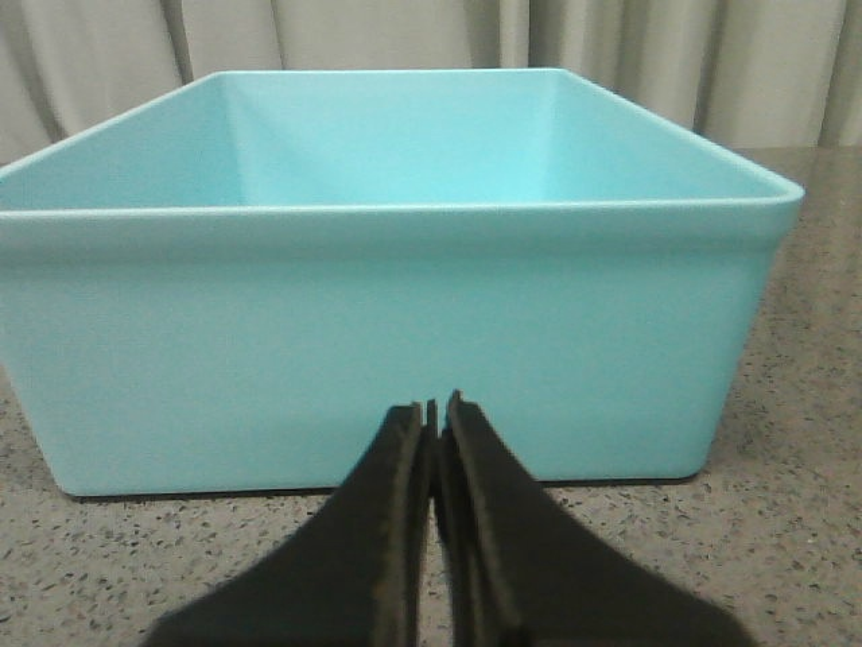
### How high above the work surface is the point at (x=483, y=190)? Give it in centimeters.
1.7

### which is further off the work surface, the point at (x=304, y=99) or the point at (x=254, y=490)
point at (x=304, y=99)

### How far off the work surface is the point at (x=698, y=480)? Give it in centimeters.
0.0

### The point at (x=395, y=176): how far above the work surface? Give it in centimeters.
2.9

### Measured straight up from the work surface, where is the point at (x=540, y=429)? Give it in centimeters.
2.7

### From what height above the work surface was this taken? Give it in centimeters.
15.4

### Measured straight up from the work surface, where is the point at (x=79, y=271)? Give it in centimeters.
8.6

